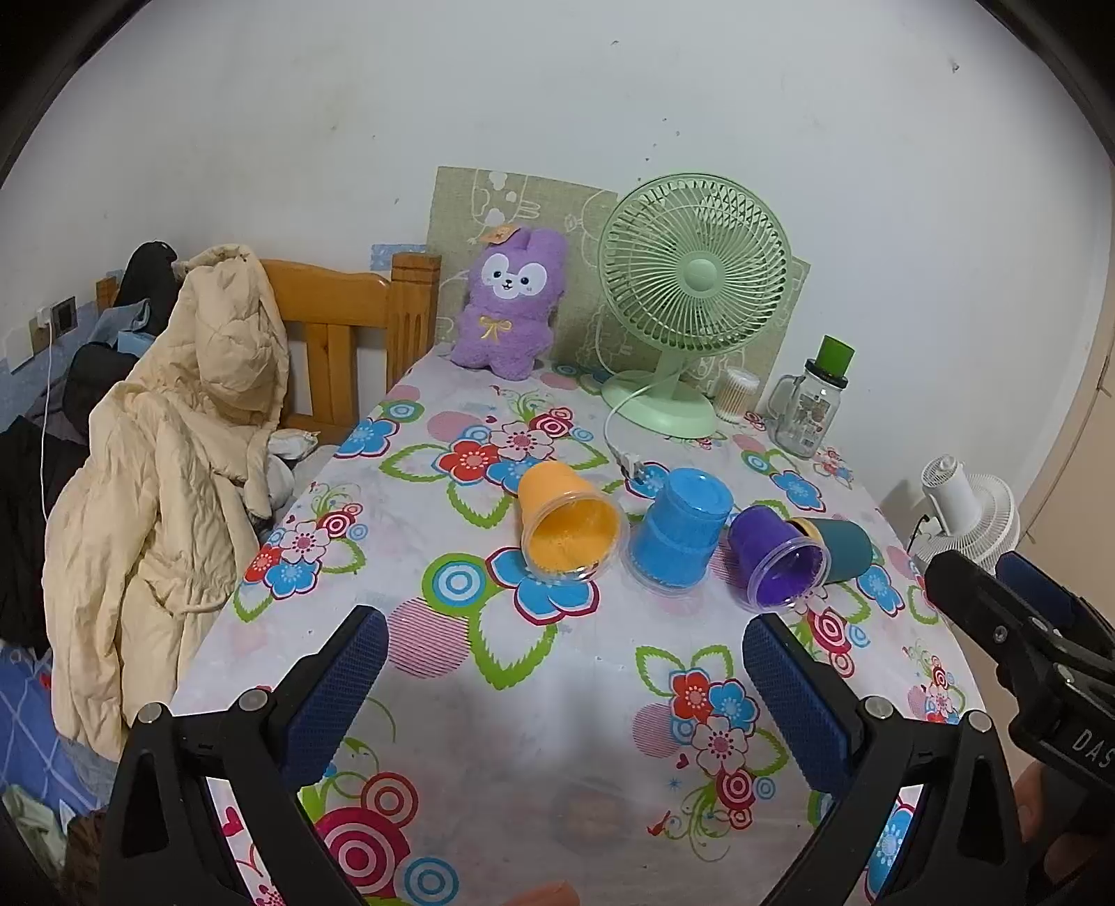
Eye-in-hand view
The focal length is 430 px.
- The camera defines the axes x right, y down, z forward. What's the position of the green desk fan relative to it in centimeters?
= (13.5, -23.4, 37.4)
